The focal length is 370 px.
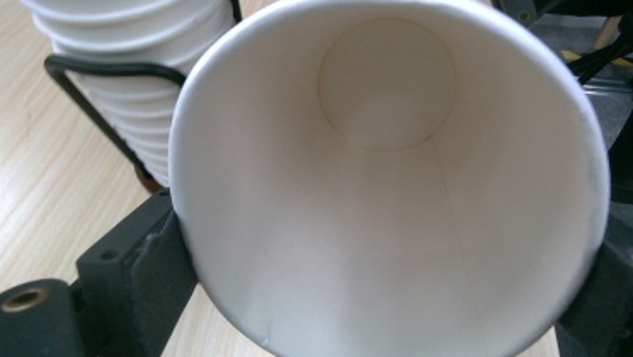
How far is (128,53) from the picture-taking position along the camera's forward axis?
15.9cm

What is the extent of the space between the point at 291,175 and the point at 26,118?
0.317 m

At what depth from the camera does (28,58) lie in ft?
1.178

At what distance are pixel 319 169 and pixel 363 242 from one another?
29mm

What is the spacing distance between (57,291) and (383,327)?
0.231 ft

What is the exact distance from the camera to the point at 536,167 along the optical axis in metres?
0.079

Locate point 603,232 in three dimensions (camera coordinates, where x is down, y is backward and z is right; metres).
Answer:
(0.009, -0.064, 0.050)

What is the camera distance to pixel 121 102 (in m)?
0.185

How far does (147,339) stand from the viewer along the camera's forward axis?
0.225 feet

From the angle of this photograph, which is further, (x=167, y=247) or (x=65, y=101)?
(x=65, y=101)

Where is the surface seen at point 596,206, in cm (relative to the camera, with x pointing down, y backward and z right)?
(0.5, -6.4, 5.0)

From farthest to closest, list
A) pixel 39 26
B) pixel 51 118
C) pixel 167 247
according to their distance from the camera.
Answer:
pixel 51 118
pixel 39 26
pixel 167 247

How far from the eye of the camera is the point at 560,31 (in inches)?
57.38

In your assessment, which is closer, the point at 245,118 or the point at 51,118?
the point at 245,118

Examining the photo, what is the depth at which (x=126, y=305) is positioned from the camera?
0.065 metres

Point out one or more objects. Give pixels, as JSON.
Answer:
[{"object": "black wire holder", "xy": [99, 68]}]

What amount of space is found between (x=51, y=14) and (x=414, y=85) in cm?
14.5

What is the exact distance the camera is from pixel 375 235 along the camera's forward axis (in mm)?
111
